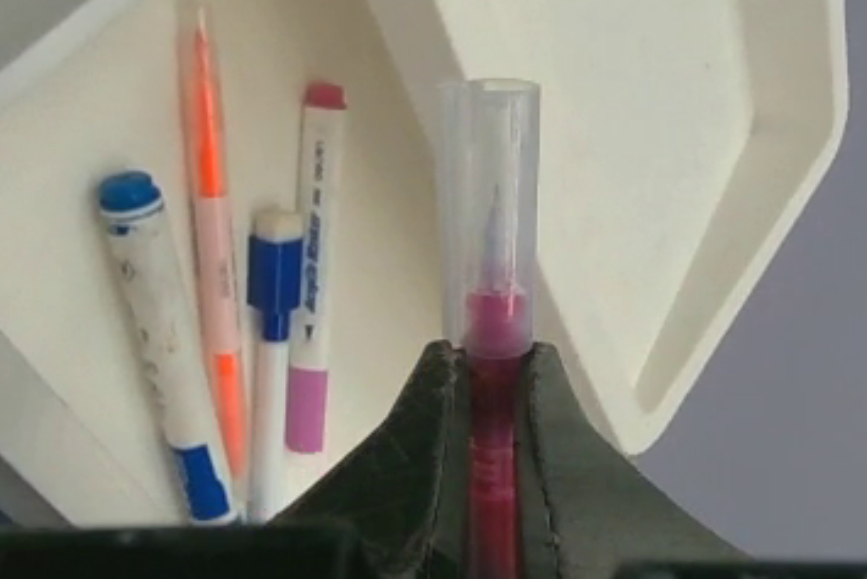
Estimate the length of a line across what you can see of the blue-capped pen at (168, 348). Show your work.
True size: about 1.6 cm
Edges: (137, 356), (196, 341)
Size in pixels = sqrt((196 - 137)^2 + (356 - 341)^2) = 61 px
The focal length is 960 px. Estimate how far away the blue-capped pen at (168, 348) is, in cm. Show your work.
Depth = focal length * true size / size in pixels = 960 * 1.6 / 61 = 25.2 cm
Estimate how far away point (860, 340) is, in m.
0.461
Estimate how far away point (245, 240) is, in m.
0.293
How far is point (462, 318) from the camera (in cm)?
13.5
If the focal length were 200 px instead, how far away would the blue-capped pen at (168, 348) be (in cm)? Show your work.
Depth = focal length * true size / size in pixels = 200 * 1.6 / 61 = 5.2 cm
